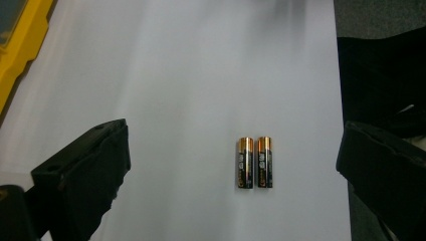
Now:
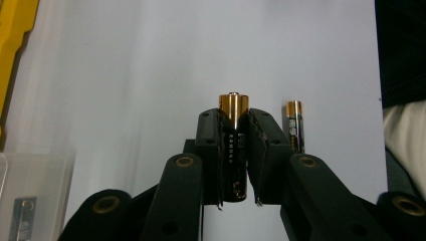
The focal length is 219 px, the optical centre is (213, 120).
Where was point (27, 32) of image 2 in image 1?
[30, 61]
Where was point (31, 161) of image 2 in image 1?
[12, 180]
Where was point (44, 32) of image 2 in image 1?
[46, 62]
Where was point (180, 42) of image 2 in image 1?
[167, 78]
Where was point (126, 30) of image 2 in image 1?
[119, 65]
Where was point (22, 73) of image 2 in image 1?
[19, 97]
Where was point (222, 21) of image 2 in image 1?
[206, 62]
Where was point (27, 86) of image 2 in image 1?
[21, 109]
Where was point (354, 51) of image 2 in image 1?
[320, 95]
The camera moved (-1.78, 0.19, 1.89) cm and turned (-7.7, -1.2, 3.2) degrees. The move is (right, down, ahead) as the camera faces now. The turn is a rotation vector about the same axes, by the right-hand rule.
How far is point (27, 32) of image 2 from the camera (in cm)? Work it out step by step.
Same point in image 1: (30, 61)
Lens distortion: small
With the camera's turn undone = (30, 61) rotated by (7.7, 1.2, -3.2) degrees = (26, 40)
Parallax in y = 40 − 32 = 8 px, too small to triangulate
Depth ≈ 24.4 cm
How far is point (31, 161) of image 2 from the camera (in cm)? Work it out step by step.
Same point in image 1: (12, 180)
Lens distortion: small
With the camera's turn undone = (12, 180) rotated by (7.7, 1.2, -3.2) degrees = (29, 159)
Parallax in x = 29 − 31 = -2 px, too small to triangulate
Depth ≈ 21.6 cm
